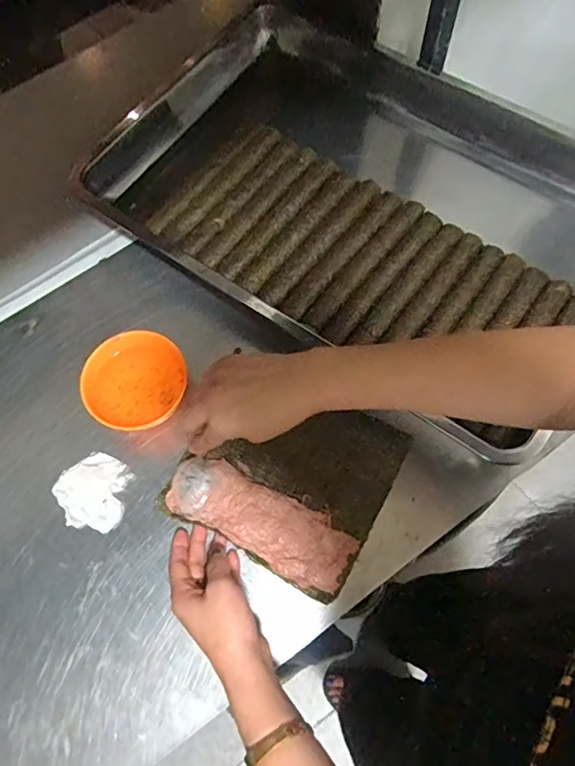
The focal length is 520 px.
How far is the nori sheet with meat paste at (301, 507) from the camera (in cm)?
51.6
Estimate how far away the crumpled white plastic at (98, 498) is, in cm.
53.1
